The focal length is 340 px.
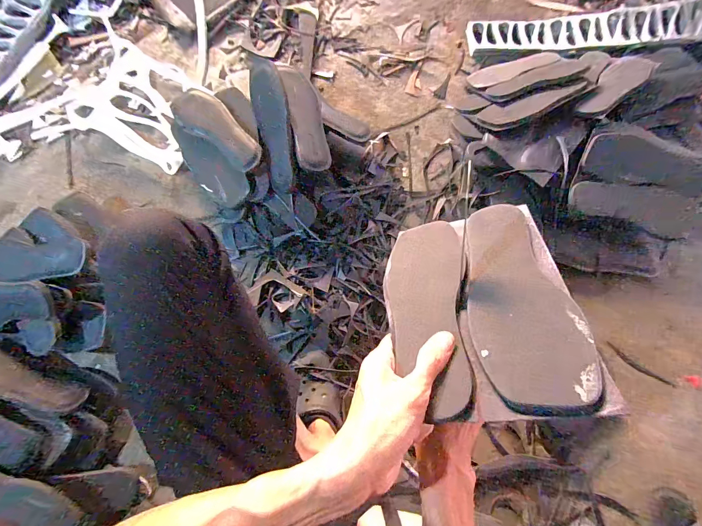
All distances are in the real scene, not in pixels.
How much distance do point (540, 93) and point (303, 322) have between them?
73.8 cm

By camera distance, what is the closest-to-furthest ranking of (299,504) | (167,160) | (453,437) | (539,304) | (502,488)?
(299,504) < (539,304) < (453,437) < (502,488) < (167,160)

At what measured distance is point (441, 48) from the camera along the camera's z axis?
2.911 feet

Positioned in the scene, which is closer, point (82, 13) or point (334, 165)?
point (334, 165)

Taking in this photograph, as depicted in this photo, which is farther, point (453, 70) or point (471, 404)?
point (453, 70)

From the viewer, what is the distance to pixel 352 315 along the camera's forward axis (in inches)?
25.75

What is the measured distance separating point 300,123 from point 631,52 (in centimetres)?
83.6

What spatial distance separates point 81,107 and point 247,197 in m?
0.474

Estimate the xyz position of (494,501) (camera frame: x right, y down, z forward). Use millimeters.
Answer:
(255, 423, 600)

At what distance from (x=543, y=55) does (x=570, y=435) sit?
852mm

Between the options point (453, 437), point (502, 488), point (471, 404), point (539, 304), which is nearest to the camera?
point (471, 404)

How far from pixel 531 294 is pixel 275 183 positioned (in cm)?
51.2

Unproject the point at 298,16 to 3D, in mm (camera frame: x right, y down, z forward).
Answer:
(-137, -642, 883)

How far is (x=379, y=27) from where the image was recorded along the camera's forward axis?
0.903 meters

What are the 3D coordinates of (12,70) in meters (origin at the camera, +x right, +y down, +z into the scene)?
(-0.814, -0.463, 0.816)

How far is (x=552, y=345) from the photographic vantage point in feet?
0.916

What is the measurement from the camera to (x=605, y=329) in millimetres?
703

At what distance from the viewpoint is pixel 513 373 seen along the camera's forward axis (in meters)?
0.281

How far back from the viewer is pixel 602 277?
72.0cm

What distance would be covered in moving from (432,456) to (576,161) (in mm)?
668

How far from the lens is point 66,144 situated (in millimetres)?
769

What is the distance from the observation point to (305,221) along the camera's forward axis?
685 mm

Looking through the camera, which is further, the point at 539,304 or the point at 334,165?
the point at 334,165
